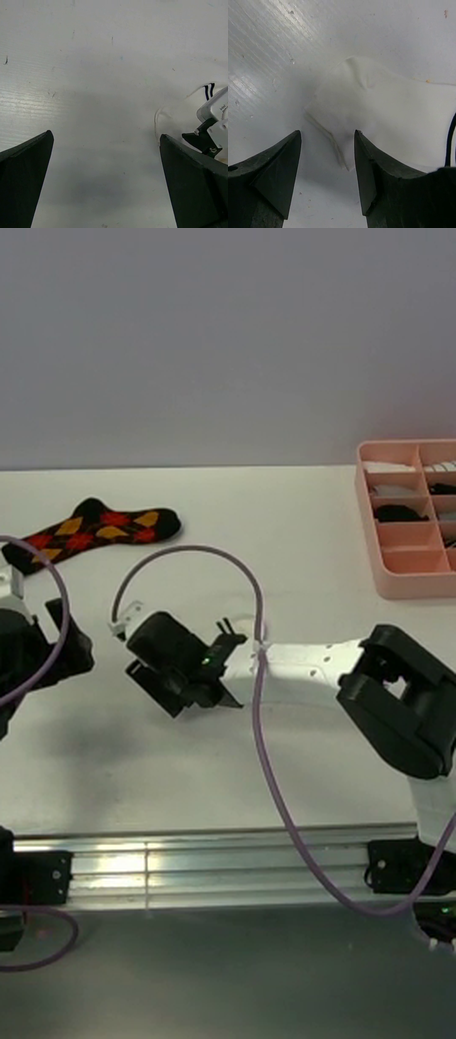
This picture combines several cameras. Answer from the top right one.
The distance from the white sock at pixel <391, 114> to the bench at pixel <235, 57> is 0.135 m.
In the real scene, the surface at <286, 87> and the surface at <306, 39> are separated by 0.040 m, point to point.
Seen from the camera, the white sock at pixel <391, 114> lies at a depth of 0.170 m.
Ranking the surface at <399, 43> and the bench at pixel <235, 57> by depth, the farther comes out as the surface at <399, 43>.
In this image, the depth of the surface at <403, 96> is roughly 0.168 m.
